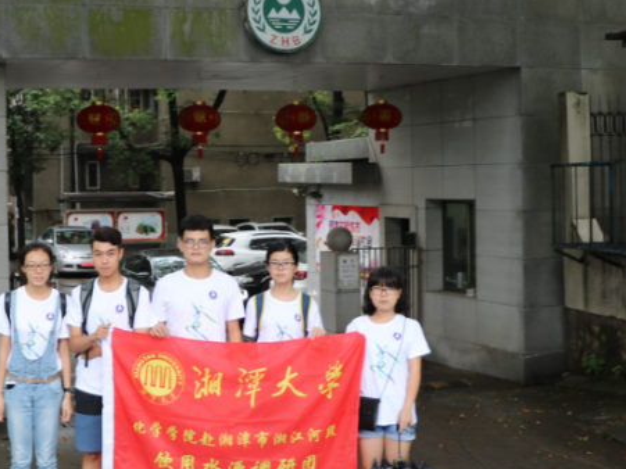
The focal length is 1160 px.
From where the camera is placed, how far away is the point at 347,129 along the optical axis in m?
30.5

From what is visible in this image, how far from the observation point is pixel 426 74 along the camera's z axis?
1411 centimetres

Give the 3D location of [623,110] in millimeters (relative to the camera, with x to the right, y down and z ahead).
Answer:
(3669, -1493, 14400)

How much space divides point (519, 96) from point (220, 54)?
3715 millimetres

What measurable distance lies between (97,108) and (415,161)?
4.60 m

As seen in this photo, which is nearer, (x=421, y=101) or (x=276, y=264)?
(x=276, y=264)

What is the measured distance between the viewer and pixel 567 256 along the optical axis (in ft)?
45.3

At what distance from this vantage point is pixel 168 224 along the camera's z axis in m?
44.8

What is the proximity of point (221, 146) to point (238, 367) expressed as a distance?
1559 inches

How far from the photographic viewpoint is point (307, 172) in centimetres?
1894

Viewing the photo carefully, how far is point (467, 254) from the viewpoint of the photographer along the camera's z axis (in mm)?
15102

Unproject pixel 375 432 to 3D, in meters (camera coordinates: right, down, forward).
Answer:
(0.35, 1.15, 6.93)

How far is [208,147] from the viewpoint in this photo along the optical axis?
45.7 meters

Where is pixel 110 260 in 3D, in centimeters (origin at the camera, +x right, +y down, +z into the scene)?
(-120, 15, 680)

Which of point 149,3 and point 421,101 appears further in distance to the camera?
point 421,101

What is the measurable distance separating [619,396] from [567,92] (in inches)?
138

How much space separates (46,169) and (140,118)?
35.4 ft

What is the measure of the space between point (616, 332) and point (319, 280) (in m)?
5.34

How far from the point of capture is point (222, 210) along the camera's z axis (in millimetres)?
46498

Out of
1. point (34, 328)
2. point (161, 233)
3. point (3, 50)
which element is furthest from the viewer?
point (161, 233)

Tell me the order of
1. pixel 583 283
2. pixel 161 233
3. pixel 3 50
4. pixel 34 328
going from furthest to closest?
pixel 161 233 > pixel 583 283 > pixel 3 50 > pixel 34 328

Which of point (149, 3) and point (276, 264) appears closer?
point (276, 264)

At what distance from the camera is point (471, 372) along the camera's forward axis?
1481 centimetres
